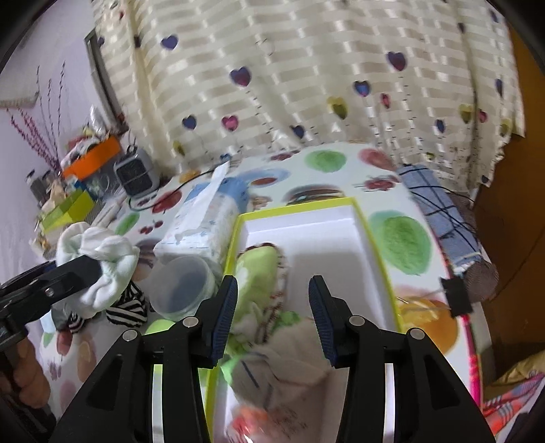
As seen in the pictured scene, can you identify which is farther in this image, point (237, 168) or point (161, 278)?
point (237, 168)

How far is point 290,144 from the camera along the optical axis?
23.51 inches

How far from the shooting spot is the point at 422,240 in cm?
21.1

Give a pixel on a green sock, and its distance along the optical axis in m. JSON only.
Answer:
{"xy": [255, 273], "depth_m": 0.186}

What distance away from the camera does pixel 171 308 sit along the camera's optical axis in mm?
161

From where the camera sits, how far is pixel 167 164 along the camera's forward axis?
0.623 meters

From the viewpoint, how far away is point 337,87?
0.456 meters

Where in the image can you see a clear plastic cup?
[184,286]

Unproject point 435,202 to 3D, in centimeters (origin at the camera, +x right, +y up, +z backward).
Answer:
(46.9, 7.5, -45.8)

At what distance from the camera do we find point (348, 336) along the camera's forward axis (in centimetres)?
7.2

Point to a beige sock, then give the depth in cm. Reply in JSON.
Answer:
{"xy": [290, 354], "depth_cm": 11.3}

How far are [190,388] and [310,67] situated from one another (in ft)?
2.059

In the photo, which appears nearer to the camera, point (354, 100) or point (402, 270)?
point (402, 270)

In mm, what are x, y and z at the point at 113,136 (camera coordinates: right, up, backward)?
(-630, 370, -604)

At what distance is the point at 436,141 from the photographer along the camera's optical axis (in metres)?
0.486

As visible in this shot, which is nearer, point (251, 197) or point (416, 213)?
point (416, 213)

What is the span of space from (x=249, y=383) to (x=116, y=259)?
112 millimetres

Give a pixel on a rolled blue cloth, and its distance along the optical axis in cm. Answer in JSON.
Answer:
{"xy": [439, 218], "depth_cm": 43.1}

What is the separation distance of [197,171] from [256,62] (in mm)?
350

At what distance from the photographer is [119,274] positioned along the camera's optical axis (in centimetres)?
10.4

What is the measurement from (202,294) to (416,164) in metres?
0.733

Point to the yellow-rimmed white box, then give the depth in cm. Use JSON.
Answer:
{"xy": [358, 218], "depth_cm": 23.9}
